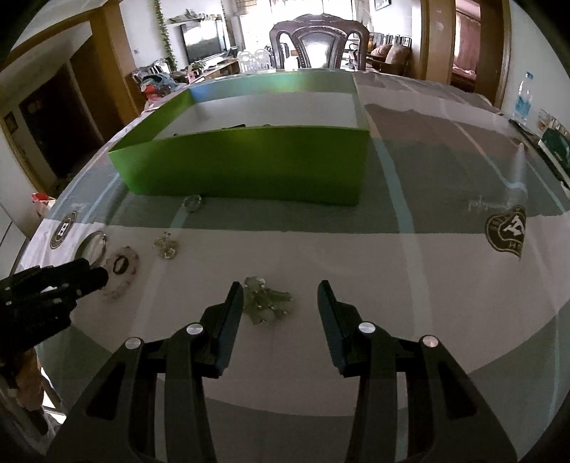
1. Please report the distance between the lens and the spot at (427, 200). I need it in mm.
approx. 179 mm
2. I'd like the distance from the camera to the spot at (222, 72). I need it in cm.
approx. 341.6 cm
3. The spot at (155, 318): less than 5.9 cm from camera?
no
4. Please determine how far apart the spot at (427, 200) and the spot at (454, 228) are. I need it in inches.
approx. 1.5 in
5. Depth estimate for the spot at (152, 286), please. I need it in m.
approx. 0.158 m
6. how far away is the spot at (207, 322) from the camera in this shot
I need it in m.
approx. 0.080 m
